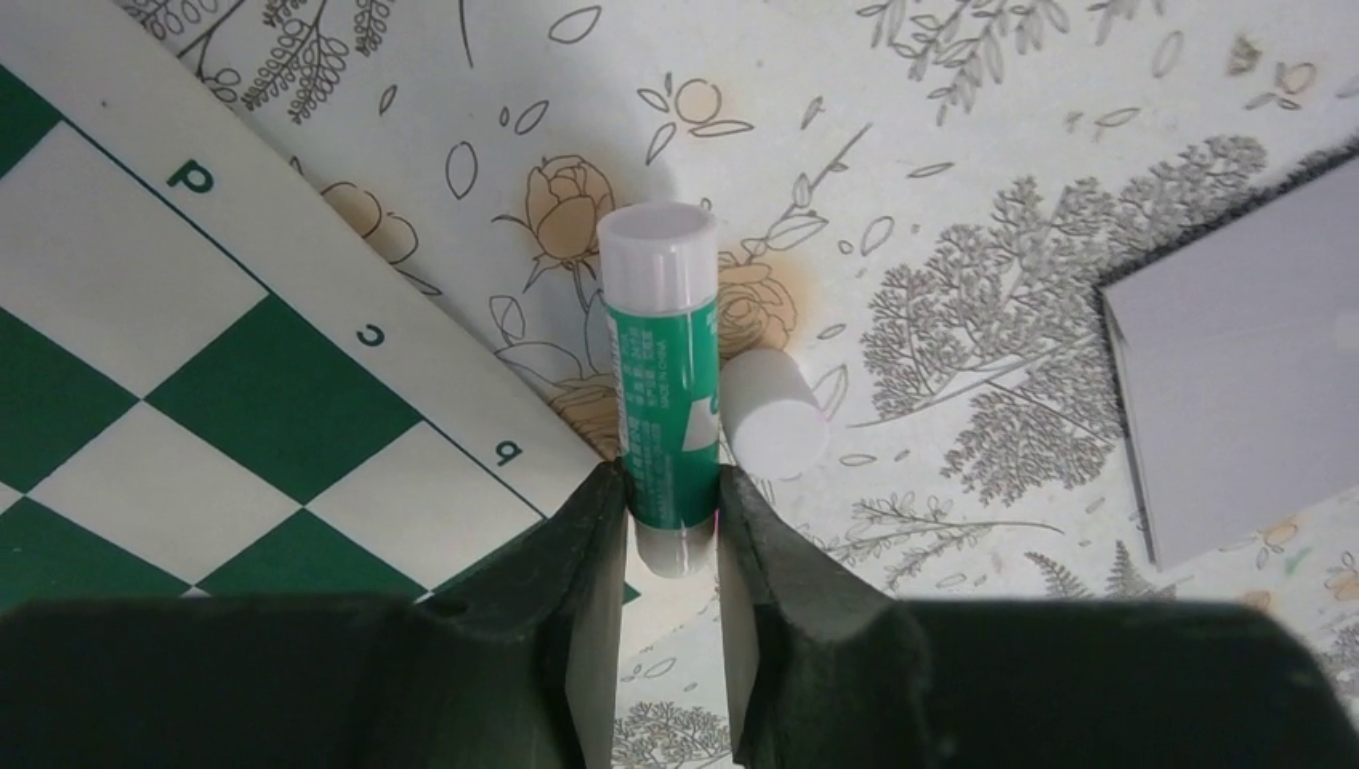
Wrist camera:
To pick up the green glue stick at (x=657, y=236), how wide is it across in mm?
17 millimeters
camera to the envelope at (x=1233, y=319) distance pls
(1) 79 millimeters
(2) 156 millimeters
2
